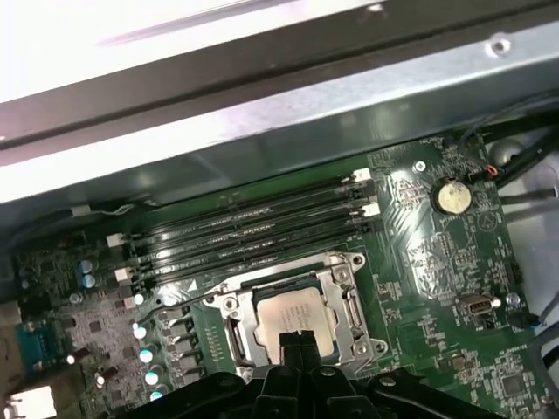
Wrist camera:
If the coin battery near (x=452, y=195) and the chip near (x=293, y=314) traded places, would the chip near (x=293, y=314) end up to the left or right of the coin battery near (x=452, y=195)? Right.
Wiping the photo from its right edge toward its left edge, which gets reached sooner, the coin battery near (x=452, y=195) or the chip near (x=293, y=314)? The coin battery.
